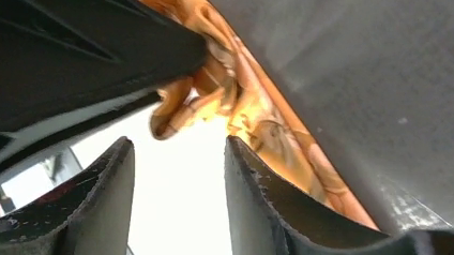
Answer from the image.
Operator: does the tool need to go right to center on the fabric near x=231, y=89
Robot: Yes
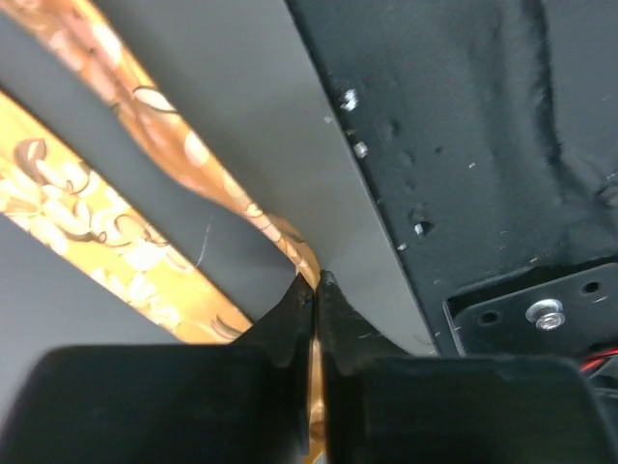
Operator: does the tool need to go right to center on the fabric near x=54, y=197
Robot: No
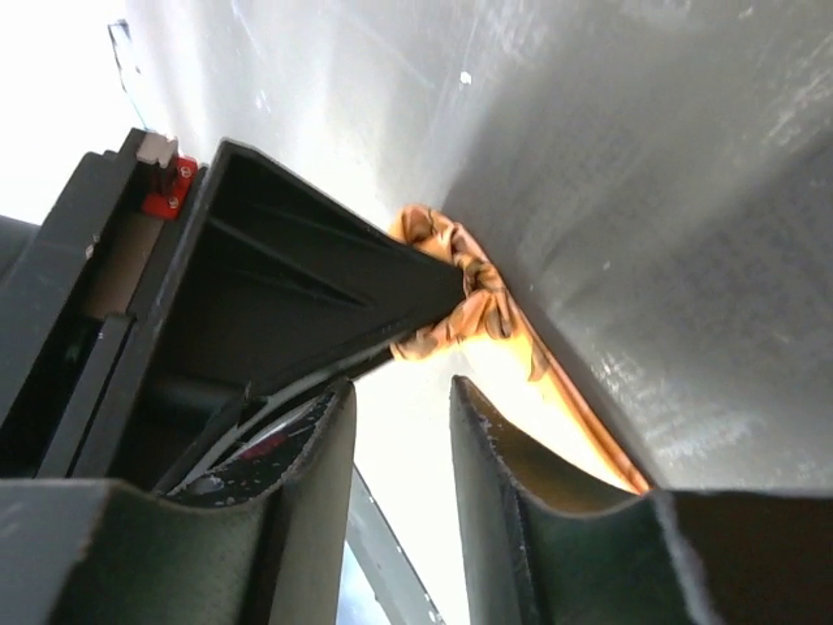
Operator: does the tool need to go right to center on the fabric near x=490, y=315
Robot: Yes
